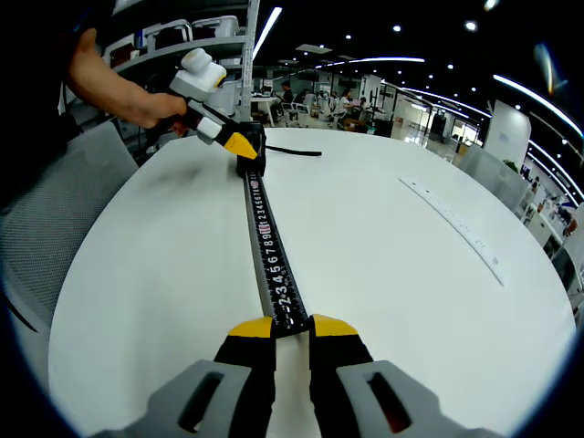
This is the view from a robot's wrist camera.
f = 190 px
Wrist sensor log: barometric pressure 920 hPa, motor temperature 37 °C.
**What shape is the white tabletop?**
Rounded

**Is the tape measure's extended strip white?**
No, it's black

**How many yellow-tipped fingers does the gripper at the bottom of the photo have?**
Two

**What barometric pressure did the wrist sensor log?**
920 hPa

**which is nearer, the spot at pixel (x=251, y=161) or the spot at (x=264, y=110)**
the spot at pixel (x=251, y=161)

